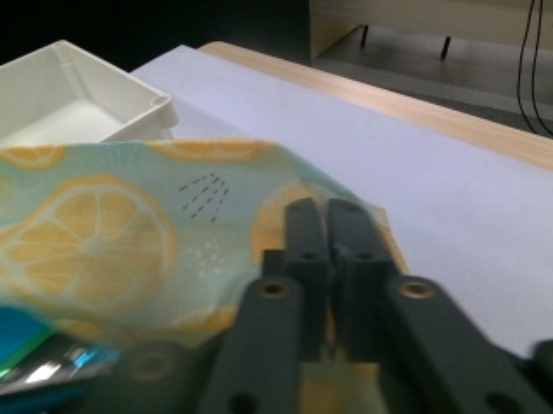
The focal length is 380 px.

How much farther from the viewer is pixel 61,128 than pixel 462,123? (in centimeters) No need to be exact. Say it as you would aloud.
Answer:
Twelve centimetres.
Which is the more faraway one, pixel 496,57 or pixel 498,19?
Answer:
Pixel 496,57.
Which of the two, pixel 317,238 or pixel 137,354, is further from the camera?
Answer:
Pixel 317,238.
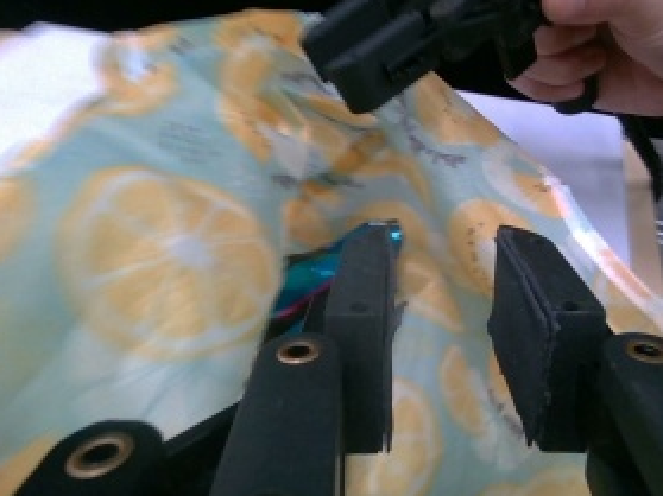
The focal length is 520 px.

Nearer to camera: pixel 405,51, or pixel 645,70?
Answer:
Pixel 405,51.
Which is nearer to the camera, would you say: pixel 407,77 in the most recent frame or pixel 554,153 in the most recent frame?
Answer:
Pixel 407,77 in the most recent frame.
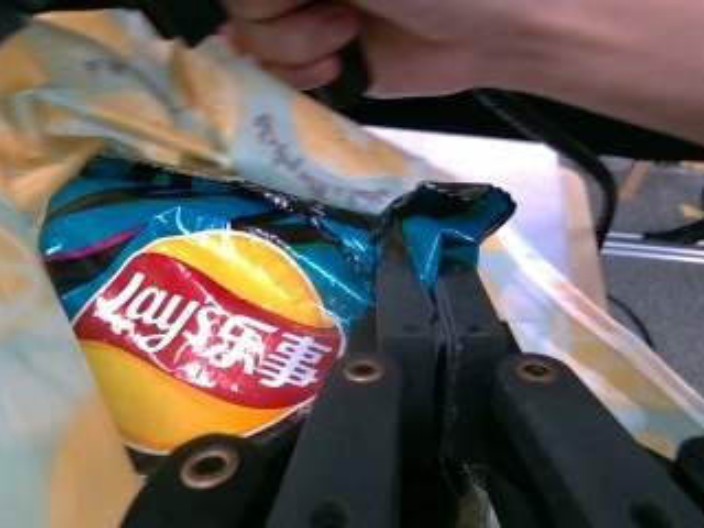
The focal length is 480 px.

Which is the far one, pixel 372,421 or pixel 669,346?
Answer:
Pixel 669,346.
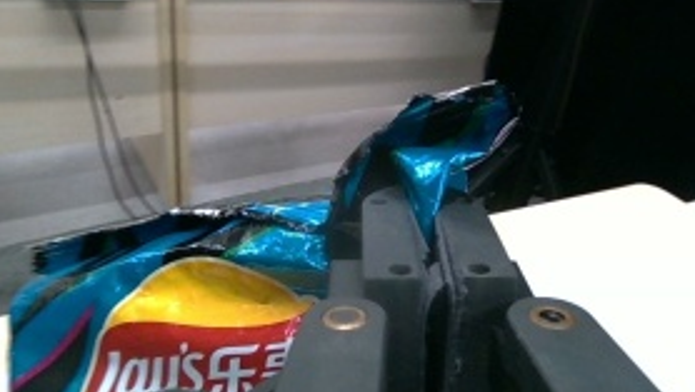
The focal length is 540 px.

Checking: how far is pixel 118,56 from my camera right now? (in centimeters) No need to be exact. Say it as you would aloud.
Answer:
One hundred twenty-three centimetres.
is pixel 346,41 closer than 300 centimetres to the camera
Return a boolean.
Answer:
True
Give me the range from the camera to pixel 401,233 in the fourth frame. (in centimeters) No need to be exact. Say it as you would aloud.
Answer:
Nine centimetres.
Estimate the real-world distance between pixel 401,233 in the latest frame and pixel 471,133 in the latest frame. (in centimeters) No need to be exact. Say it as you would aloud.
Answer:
Four centimetres.
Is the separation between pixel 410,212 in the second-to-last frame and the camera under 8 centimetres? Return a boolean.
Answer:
False
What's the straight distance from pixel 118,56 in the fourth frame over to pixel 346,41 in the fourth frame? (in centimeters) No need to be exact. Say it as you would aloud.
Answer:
Sixty-two centimetres.
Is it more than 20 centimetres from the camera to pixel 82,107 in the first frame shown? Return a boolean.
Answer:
True
